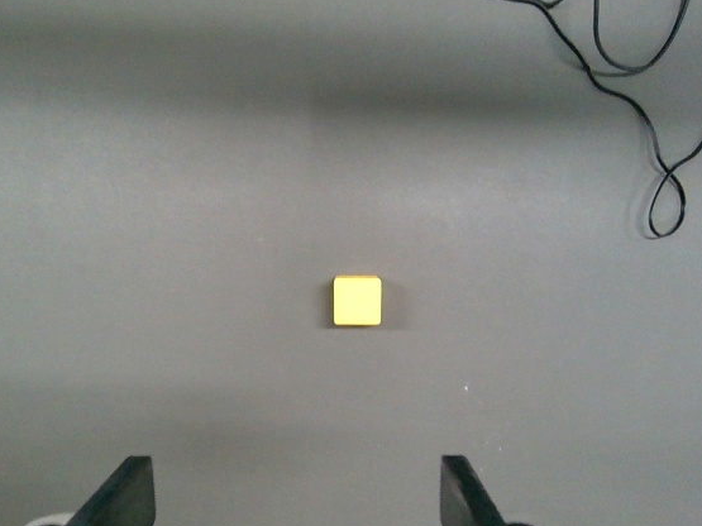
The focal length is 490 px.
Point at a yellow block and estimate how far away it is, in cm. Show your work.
Pixel: (357, 301)
Opposite edges: (332, 301), (383, 301)
Size in pixels = 383 - 332 = 51 px
True size ≈ 5.5 cm
Depth = focal length × true size / size in pixels = 490 × 5.5 / 51 = 52.8 cm
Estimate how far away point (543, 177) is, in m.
0.558
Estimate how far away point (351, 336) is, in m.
0.584
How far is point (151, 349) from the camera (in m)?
0.597
